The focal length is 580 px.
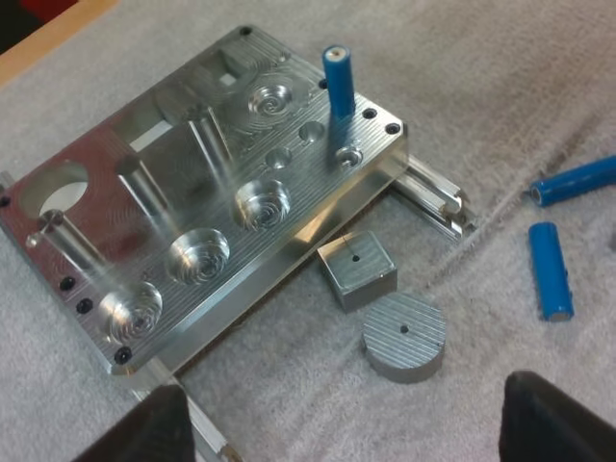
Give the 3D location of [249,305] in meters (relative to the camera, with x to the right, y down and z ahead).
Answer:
(-0.046, 0.042, 0.382)

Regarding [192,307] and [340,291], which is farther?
[340,291]

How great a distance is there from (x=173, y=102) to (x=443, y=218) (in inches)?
8.60

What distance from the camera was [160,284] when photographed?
361mm

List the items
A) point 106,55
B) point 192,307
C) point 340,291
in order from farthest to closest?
point 106,55, point 340,291, point 192,307

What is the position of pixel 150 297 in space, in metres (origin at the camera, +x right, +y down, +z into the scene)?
(-0.103, 0.034, 0.358)

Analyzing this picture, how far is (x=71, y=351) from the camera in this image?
1.345ft

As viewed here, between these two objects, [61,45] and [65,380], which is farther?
[61,45]

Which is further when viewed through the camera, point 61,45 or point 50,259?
point 61,45

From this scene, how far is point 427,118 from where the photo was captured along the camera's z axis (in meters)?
0.474

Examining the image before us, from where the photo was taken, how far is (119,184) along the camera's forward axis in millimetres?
408

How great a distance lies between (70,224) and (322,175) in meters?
0.157

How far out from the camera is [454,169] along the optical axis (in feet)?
1.454

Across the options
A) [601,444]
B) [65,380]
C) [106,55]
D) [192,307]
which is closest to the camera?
[601,444]

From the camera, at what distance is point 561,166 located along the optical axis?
429mm

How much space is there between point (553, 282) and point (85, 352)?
1.034 ft

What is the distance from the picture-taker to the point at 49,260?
0.381 metres

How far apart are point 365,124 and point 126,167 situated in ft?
0.523

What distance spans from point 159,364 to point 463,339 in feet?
0.617

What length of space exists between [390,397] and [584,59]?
32.2 cm

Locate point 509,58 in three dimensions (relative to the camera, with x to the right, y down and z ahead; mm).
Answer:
(158, -154, 494)

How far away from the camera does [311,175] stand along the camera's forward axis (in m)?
0.387

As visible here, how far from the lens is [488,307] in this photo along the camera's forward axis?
15.03 inches
